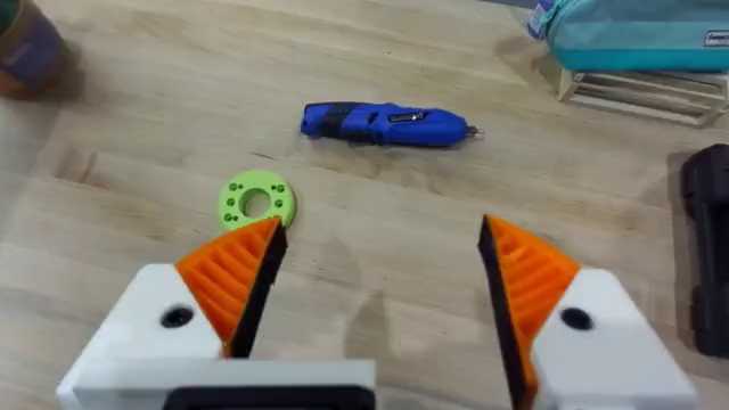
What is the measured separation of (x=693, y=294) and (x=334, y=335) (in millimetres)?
404

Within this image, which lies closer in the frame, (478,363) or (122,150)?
(478,363)

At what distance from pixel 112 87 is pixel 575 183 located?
63.6cm

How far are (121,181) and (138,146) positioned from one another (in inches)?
2.05

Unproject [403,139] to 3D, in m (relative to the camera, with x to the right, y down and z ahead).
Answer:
(0.042, -0.073, 0.507)

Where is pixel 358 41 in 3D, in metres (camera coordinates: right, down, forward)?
(-0.016, -0.227, 0.600)

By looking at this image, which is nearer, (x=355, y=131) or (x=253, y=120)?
(x=355, y=131)

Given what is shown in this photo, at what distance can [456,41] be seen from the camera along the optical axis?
1.952ft

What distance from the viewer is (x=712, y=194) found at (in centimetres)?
45.1

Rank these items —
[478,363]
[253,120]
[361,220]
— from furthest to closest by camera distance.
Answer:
[253,120]
[361,220]
[478,363]

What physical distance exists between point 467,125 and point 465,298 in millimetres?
213

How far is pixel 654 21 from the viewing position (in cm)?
46.0

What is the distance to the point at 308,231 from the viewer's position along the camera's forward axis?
0.505m

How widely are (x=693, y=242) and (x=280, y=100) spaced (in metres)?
0.539

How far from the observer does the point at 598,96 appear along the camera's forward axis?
1.771 feet

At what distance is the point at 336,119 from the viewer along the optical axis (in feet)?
1.687

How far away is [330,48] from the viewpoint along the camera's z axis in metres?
0.598

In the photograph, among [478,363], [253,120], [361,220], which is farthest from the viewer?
[253,120]

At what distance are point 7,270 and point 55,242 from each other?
60mm

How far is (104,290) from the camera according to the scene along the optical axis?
0.487 meters

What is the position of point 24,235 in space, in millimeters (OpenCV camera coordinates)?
(-424, 45, 512)

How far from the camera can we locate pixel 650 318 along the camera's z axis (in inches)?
18.10

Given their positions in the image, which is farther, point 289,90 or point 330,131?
point 289,90
